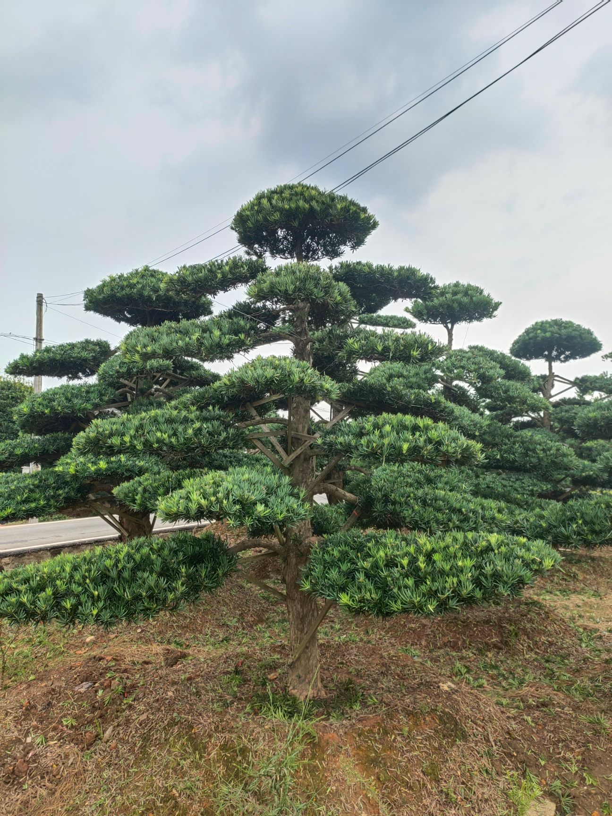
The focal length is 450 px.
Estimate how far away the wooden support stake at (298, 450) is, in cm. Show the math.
Edge pixels: (284, 465), (314, 435)
True size ≈ 42.4 cm
Apparent size = √((314 − 284)² + (465 − 435)²) = 42 px
Distance from the camera = focal length × true size ÷ apparent size = 450 × 42.4 ÷ 42 = 454.3 cm
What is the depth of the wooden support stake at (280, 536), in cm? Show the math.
Edge pixels: (274, 523), (283, 545)
True size ≈ 23.2 cm
Apparent size = √((283 − 274)² + (545 − 523)²) = 24 px
Distance from the camera = focal length × true size ÷ apparent size = 450 × 23.2 ÷ 24 = 435.0 cm
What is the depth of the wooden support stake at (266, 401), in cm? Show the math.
Edge pixels: (251, 405), (282, 394)
True size ≈ 31.5 cm
Apparent size = √((282 − 251)² + (405 − 394)²) = 33 px
Distance from the camera = focal length × true size ÷ apparent size = 450 × 31.5 ÷ 33 = 429.5 cm
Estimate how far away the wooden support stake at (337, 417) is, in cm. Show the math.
Edge pixels: (327, 429), (350, 406)
True size ≈ 34.7 cm
Apparent size = √((350 − 327)² + (429 − 406)²) = 33 px
Distance from the camera = focal length × true size ÷ apparent size = 450 × 34.7 ÷ 33 = 473.2 cm
